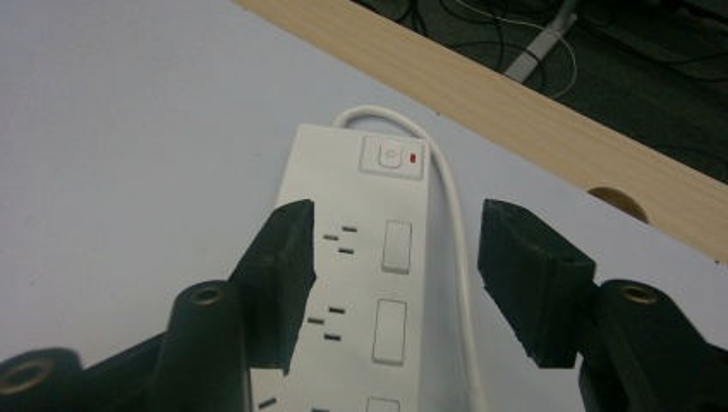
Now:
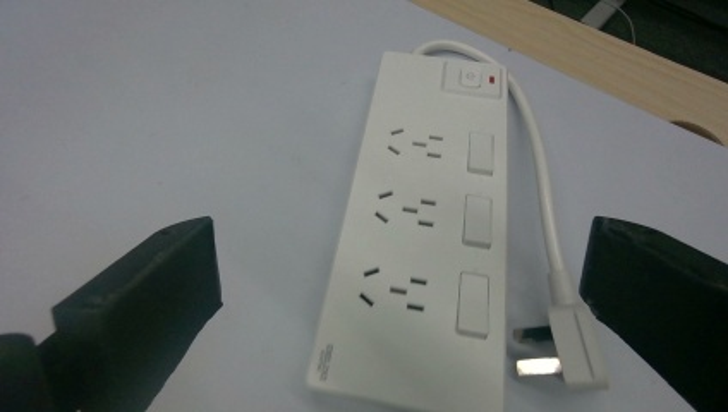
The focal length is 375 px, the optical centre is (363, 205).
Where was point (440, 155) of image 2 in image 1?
[353, 250]
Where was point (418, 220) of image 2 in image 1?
[324, 333]
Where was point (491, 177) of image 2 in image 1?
[407, 276]
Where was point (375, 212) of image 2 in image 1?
hidden
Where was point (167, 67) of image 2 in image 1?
[58, 135]
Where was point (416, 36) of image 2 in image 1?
[341, 99]
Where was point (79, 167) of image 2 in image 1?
out of view
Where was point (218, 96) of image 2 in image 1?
[116, 171]
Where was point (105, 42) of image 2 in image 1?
out of view
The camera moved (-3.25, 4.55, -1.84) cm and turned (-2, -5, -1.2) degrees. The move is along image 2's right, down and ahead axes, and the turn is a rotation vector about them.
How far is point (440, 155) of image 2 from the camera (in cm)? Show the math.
Same point in image 1: (353, 250)
Lens distortion: small
With the camera's turn undone = (353, 250) rotated by (2, 5, 1.2) degrees = (385, 237)
Parallax in y = 237 - 155 = 82 px
Pixels from centre = 237 - 205 = 32 px
Depth = (focal length * move down - pixels from centre * move ahead) / parallax = (375 * 4.55 - 32 * (-1.84)) / 82 = (1706.25 - (-58.88)) / 82 = 1765.13 / 82 = 21.5 cm
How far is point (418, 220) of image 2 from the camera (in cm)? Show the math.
Same point in image 1: (324, 333)
Lens distortion: small
With the camera's turn undone = (324, 333) rotated by (2, 5, 1.2) degrees = (355, 317)
Parallax in y = 317 - 220 = 97 px
Pixels from centre = 317 - 205 = 112 px
Depth = (focal length * move down - pixels from centre * move ahead) / parallax = (375 * 4.55 - 112 * (-1.84)) / 97 = (1706.25 - (-206.08)) / 97 = 1912.33 / 97 = 19.7 cm
